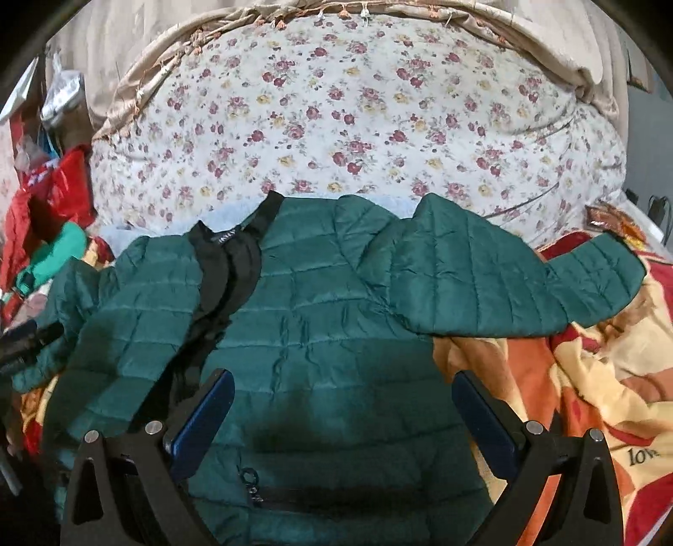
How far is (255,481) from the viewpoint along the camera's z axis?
131mm

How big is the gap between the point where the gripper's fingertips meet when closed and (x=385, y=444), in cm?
6.6

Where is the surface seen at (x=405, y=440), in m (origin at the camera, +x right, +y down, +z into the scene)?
(0.043, 0.093, 0.145)

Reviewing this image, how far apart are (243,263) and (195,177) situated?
0.302 meters

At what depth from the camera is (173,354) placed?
21.4 cm

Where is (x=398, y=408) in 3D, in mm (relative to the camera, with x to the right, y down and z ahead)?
(41, 76, 164)

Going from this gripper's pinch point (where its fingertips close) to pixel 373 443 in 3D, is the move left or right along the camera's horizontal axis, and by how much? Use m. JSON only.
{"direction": "right", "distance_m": 0.021}

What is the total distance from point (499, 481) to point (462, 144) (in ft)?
1.632

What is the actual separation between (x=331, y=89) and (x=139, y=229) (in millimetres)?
495

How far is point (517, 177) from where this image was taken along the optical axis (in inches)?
14.16

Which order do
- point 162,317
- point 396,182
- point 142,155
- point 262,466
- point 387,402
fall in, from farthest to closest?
point 142,155 > point 396,182 > point 162,317 > point 387,402 > point 262,466

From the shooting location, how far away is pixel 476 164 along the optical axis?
373mm

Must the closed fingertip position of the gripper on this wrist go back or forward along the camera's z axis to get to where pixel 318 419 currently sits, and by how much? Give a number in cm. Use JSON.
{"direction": "forward", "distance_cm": 3.4}

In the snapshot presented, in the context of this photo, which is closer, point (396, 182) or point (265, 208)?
point (265, 208)

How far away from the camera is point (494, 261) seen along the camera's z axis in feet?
0.839

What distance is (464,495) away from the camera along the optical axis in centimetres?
11.3

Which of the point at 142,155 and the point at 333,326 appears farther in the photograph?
the point at 142,155

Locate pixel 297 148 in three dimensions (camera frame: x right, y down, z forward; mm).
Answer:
(-73, -264, 401)

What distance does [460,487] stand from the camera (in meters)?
0.117

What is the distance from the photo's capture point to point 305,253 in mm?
309

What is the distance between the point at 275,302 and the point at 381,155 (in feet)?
1.015

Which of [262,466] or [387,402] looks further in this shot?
[387,402]

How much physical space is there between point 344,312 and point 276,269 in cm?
11.1

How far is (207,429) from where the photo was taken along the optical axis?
7.6cm

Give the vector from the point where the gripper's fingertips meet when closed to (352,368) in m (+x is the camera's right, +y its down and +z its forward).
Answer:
(0.009, 0.019, 0.066)

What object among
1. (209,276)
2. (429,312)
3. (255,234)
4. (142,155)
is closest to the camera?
(429,312)

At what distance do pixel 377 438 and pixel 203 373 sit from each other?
0.492 ft
